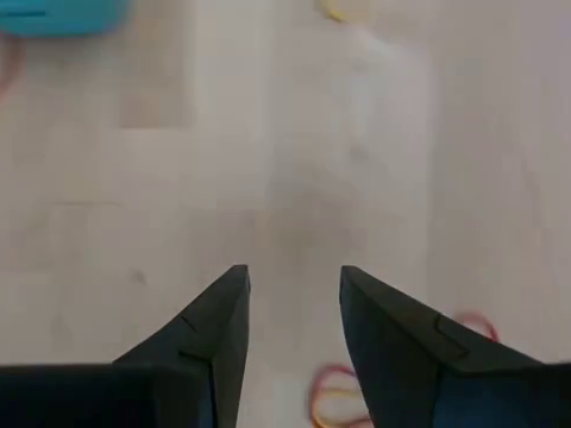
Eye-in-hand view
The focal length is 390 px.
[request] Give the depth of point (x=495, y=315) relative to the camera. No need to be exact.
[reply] Depth: 24 cm.
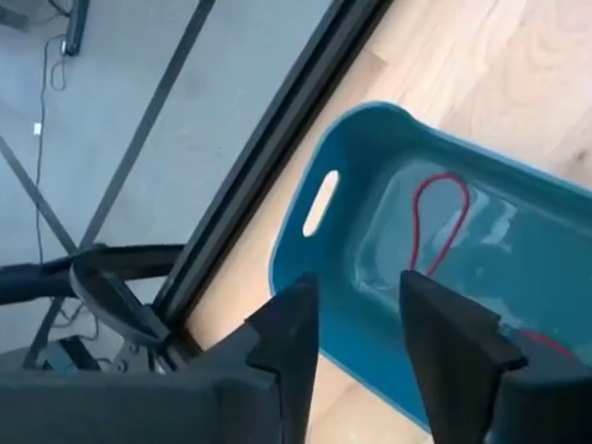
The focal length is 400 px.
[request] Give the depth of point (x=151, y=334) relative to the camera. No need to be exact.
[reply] Depth: 27 cm.
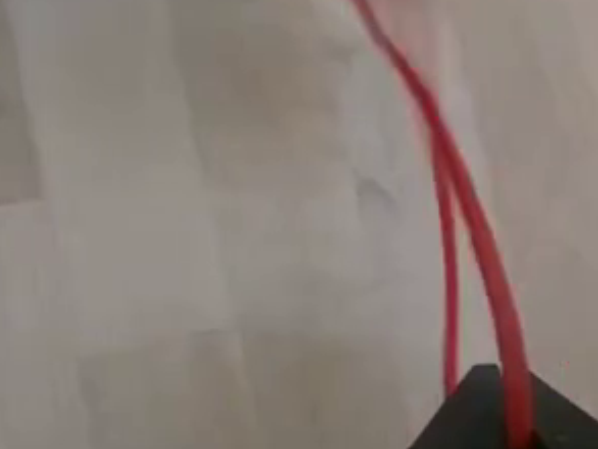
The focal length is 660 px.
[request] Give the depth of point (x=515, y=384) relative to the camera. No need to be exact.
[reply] Depth: 9 cm.
